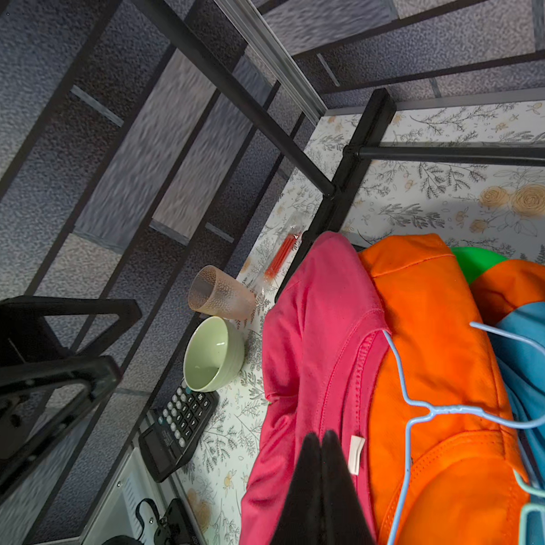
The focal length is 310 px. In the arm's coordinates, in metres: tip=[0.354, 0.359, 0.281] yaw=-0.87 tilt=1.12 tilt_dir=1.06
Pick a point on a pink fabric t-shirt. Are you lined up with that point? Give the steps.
Pink fabric t-shirt: at (323, 347)
Where the gripper would land if lowered straight down: (461, 462)
Gap right in the image: about -0.112 m
Gap up in the image: about 0.096 m
Image right, in the arm's axes = (cos(yaw), sin(yaw)) = (cos(-0.87), sin(-0.87)) = (0.645, -0.764)
Image up, in the arm's axes = (-sin(yaw), cos(yaw)) = (0.764, 0.645)
Move = gap right * image right + gap up * image up = -0.112 * (0.645, -0.764) + 0.096 * (0.764, 0.645) = (0.001, 0.147) m
Target = tip + move = (0.354, 0.359) + (0.001, 0.147) = (0.355, 0.506) m
Distance to move = sqrt(0.001^2 + 0.147^2) = 0.147 m
Lined up (within 0.02 m)? 0.147 >= 0.02, so no
